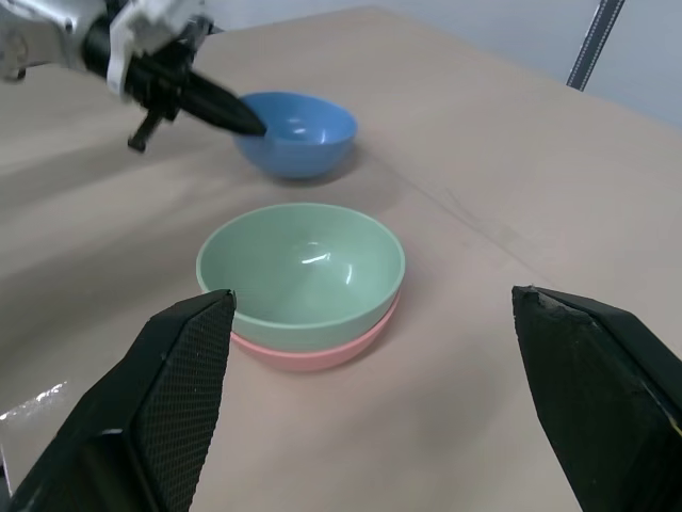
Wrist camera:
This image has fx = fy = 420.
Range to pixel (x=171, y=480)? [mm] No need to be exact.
About 64 mm.
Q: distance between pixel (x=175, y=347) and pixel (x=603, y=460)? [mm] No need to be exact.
71 mm
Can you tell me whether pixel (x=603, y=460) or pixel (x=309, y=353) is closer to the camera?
Looks like pixel (x=603, y=460).
